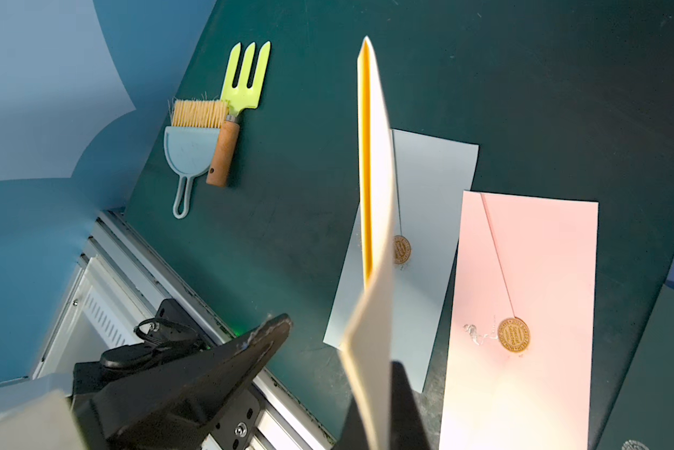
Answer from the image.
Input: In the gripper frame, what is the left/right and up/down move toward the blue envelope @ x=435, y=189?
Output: Move 2.4 inches right and 3.2 inches down.
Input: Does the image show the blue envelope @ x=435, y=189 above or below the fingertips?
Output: The blue envelope @ x=435, y=189 appears above the fingertips in the image.
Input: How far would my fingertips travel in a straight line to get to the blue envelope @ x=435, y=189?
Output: Something like 10.8 inches.
